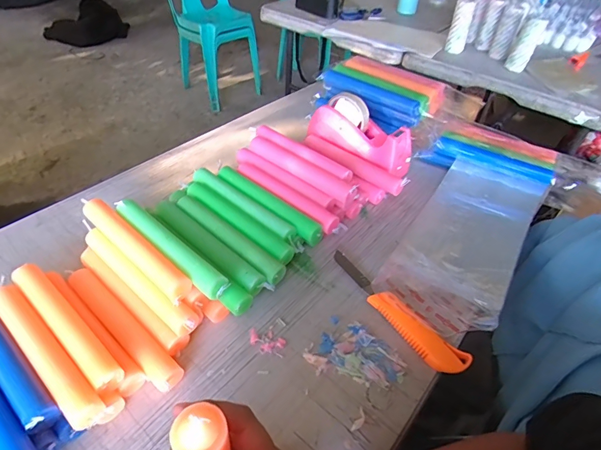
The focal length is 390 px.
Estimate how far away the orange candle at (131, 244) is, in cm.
47.3
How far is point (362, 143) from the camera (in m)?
0.653
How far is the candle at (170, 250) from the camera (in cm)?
47.4
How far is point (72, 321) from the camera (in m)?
0.404
